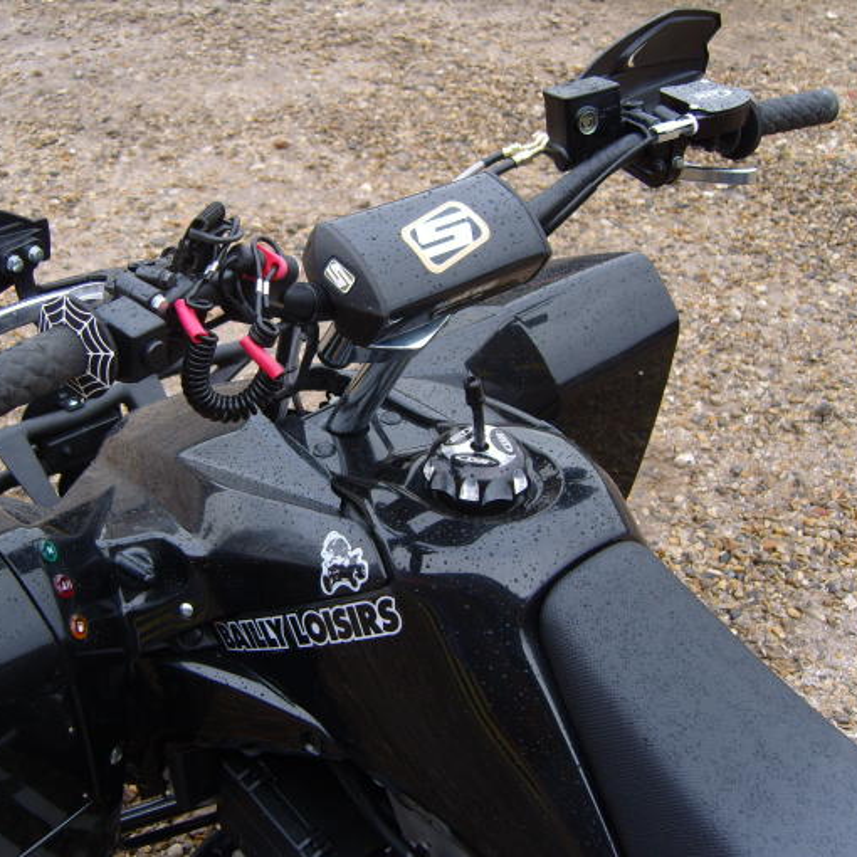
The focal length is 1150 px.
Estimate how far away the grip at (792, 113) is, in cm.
96.3
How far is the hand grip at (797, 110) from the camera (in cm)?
96.3
